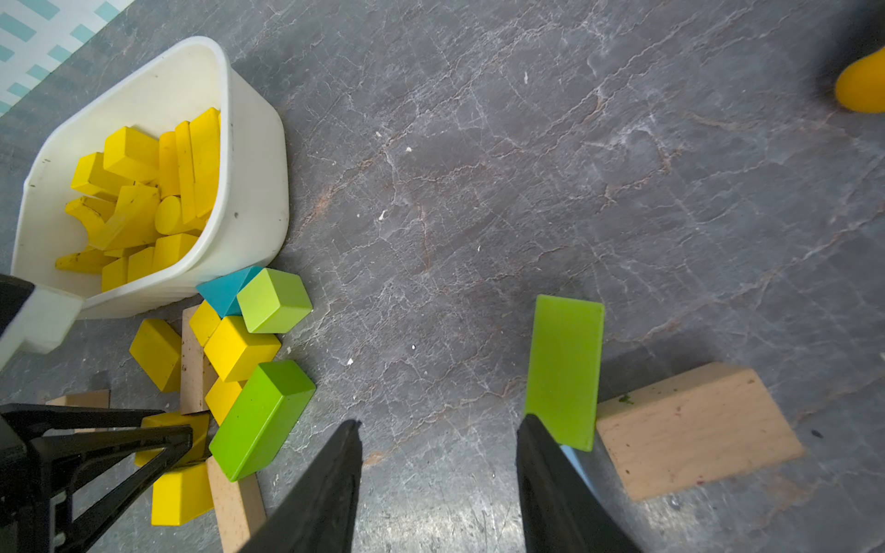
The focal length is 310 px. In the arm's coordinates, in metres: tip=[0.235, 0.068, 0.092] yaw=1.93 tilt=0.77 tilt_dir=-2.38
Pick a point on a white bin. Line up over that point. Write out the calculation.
White bin: at (253, 182)
Spot straight below the gripper: (490, 400)
Gap right in the image ≈ -0.144 m
Gap up in the image ≈ 0.125 m
Image right, in the arm's axes = (cos(yaw), sin(yaw)) = (cos(1.93), sin(1.93)) = (-0.352, 0.936)
Image up, in the arm's axes = (-sin(yaw), cos(yaw)) = (-0.936, -0.352)
Move = gap right · image right + gap up · image up = -0.144 · (-0.352, 0.936) + 0.125 · (-0.936, -0.352) = (-0.066, -0.179) m
Goal = tip + move = (0.235, 0.068) + (-0.066, -0.179) = (0.169, -0.111) m
Distance to move = √((-0.066)² + (-0.179)²) = 0.191 m
Lined up to begin with (within 0.02 m)? 0.191 ≥ 0.02, so no
